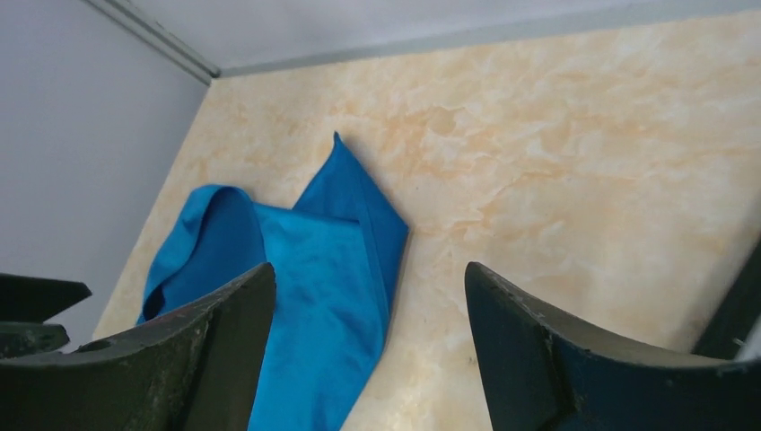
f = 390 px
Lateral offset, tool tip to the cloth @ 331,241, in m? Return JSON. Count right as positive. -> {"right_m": -0.041}
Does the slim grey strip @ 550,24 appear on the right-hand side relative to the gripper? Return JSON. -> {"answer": true}
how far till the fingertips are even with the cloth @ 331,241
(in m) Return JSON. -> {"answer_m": 0.135}
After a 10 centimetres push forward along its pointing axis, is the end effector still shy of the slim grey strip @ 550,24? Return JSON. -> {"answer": true}
